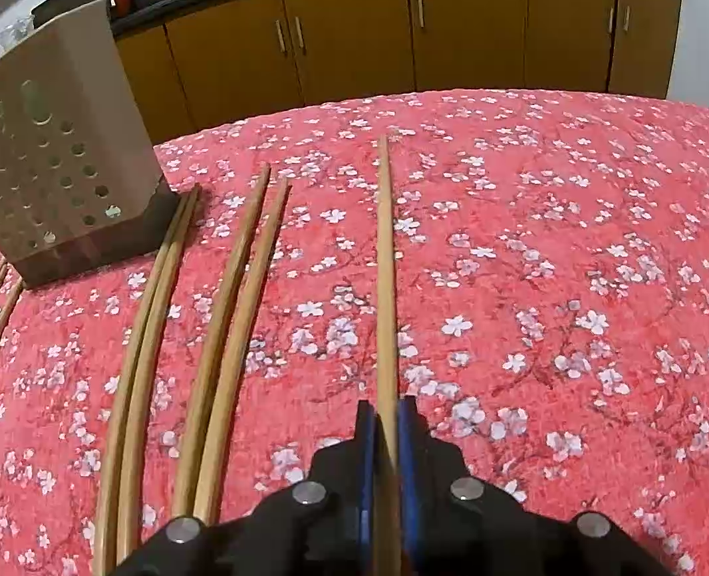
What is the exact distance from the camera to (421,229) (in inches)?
7.50

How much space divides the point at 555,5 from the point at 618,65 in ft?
1.289

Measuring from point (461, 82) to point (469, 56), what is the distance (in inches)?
4.04

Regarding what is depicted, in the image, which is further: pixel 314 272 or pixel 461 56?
pixel 461 56

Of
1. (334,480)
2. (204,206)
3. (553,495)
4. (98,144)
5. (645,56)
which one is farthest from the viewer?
(645,56)

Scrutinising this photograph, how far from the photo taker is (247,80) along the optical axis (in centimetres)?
115.9

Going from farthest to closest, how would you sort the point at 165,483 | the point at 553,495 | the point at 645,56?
the point at 645,56
the point at 165,483
the point at 553,495

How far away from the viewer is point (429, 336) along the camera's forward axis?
0.482ft

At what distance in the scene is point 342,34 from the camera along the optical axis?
3.583ft

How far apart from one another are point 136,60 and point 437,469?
1414 mm

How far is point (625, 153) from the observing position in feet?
0.746

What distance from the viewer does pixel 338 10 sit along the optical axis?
103.6 cm

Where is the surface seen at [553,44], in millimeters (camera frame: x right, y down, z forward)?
(679, -878, 1136)

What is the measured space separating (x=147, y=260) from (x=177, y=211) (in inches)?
1.44

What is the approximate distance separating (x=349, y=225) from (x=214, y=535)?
15.9cm

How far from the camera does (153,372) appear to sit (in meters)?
0.154

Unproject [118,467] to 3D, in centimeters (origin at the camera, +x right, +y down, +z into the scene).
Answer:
(-9.0, 6.5, 12.4)

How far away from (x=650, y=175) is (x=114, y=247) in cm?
33.5

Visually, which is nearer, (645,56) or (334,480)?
(334,480)

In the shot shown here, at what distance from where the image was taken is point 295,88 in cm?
120.6

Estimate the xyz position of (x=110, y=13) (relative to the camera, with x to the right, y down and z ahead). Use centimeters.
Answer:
(-107.0, -119.0, 122.7)

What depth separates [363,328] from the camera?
15.4 cm

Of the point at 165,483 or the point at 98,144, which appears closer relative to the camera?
the point at 165,483
